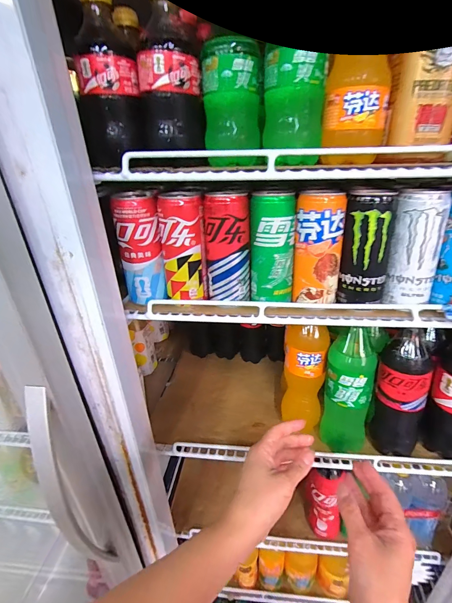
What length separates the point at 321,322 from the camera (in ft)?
1.236

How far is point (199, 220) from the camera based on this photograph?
14.39 inches

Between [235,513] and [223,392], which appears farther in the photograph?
[223,392]

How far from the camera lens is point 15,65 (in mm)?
231

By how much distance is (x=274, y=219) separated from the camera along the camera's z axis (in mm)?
346

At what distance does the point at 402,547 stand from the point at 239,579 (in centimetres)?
66.4

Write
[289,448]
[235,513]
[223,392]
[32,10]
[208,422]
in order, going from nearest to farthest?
[32,10], [235,513], [289,448], [208,422], [223,392]

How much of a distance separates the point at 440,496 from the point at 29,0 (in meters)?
0.874

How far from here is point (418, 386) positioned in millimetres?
425

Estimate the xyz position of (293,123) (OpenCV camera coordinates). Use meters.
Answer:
(0.069, -0.182, 0.297)

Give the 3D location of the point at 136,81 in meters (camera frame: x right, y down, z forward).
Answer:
(-0.092, -0.228, 0.308)

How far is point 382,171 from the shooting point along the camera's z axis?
28.6 cm

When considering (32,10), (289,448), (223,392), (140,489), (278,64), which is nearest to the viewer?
(32,10)

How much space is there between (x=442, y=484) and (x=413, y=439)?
18.7cm

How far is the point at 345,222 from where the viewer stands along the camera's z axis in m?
0.346

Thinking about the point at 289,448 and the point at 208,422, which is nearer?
the point at 289,448

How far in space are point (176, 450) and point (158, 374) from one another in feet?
0.791

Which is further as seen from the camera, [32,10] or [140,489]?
[140,489]

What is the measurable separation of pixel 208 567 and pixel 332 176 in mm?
392

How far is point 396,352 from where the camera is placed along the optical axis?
1.447 feet

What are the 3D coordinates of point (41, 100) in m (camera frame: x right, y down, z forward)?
(-0.147, -0.162, 0.242)

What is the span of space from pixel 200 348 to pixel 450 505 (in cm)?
60.8

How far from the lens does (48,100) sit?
0.245 m
